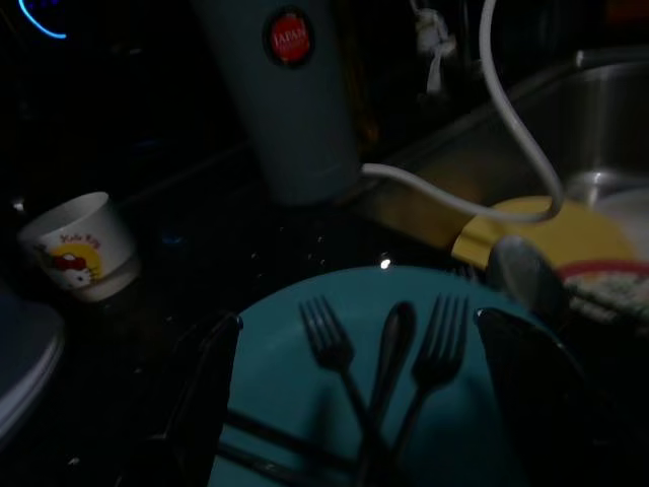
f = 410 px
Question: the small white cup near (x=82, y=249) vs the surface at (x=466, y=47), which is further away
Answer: surface at (x=466, y=47)

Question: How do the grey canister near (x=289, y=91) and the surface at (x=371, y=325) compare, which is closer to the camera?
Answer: surface at (x=371, y=325)

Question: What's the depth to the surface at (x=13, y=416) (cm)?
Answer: 28.2

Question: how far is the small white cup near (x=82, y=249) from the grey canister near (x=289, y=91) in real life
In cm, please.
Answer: 23.2

